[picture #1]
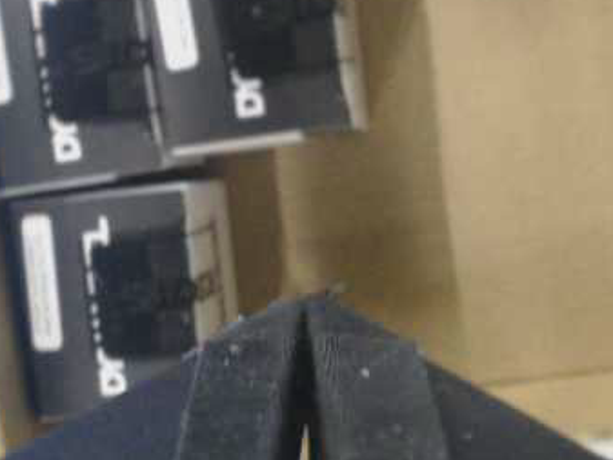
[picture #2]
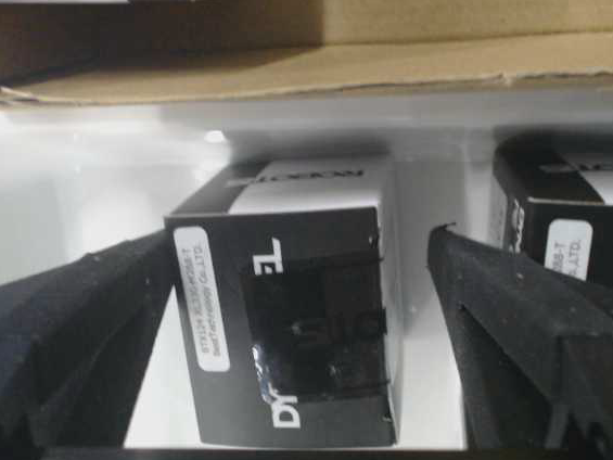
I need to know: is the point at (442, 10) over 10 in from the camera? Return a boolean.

False

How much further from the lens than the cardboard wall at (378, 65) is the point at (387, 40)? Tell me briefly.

About 1.5 in.

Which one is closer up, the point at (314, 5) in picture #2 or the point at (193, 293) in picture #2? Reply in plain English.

The point at (193, 293) in picture #2, by the look of it.

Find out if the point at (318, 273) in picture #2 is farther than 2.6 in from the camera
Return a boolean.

True

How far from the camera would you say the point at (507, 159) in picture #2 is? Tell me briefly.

It's 6.8 in away.

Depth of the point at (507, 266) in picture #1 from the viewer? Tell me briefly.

That's 13.6 in.

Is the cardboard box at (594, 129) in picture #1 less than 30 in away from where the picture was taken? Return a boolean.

True

